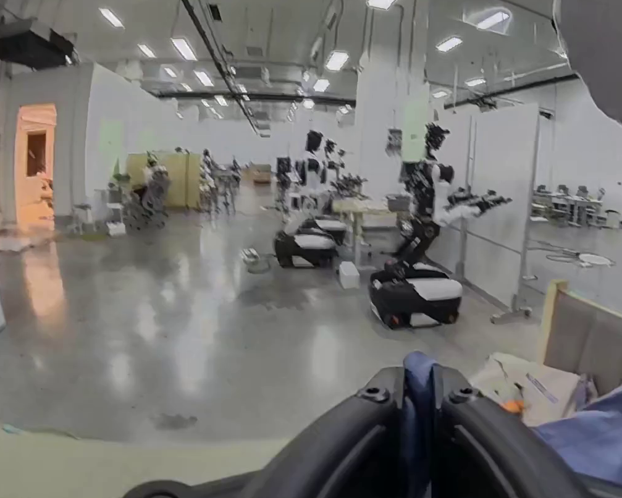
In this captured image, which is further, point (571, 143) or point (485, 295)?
point (571, 143)

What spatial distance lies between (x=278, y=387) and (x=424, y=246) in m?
1.453

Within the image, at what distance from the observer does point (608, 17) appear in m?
0.608

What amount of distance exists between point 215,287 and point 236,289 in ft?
0.727

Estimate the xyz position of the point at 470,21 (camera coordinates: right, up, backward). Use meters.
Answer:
(3.017, 4.766, -5.708)

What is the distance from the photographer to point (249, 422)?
1.632m

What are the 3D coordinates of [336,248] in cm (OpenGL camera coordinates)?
(30.0, 0.3, -411.5)

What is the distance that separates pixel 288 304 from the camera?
10.188 ft

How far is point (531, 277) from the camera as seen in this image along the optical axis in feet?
11.549

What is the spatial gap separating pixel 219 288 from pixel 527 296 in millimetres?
3094

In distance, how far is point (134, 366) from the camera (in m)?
2.076

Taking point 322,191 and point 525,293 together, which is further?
point 322,191

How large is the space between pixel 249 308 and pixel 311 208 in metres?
1.543

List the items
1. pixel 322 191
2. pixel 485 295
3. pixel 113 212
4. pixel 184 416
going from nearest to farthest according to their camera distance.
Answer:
pixel 184 416 < pixel 485 295 < pixel 322 191 < pixel 113 212

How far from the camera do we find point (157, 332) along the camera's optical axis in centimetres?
257.4

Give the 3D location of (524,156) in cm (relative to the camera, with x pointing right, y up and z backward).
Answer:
(161.5, 72.1, -227.1)

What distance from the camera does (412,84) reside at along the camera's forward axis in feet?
17.924

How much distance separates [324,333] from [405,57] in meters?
5.051

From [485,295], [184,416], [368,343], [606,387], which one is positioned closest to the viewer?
[606,387]

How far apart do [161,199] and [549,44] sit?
29.079ft

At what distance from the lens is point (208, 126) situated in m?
7.309

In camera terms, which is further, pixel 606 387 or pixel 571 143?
pixel 571 143

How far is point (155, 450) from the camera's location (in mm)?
815
